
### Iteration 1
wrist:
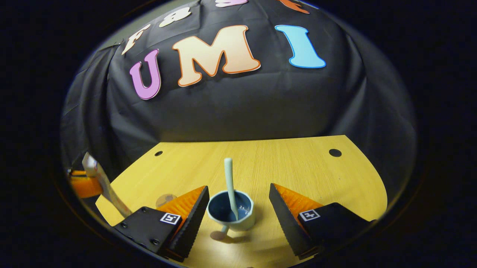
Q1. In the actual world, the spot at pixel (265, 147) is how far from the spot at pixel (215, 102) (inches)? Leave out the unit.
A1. 11.6

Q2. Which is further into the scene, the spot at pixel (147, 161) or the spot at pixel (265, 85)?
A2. spot at pixel (147, 161)


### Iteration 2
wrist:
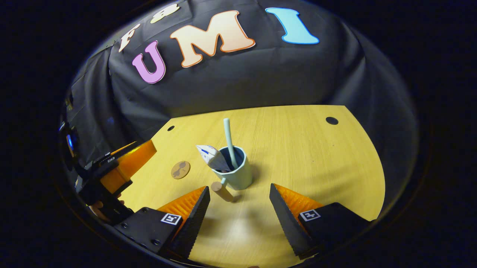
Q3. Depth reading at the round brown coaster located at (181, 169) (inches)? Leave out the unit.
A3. 14.2

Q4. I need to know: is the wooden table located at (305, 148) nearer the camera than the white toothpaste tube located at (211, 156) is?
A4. no

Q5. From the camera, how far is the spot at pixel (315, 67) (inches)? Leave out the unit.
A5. 13.6

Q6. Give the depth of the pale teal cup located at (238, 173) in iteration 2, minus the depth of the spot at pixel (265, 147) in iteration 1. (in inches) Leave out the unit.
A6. -9.9

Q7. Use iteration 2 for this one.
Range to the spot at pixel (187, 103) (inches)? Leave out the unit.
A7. 25.1

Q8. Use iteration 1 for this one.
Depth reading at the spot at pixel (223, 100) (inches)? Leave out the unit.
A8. 18.6

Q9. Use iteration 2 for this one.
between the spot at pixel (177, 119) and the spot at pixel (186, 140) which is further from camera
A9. spot at pixel (177, 119)

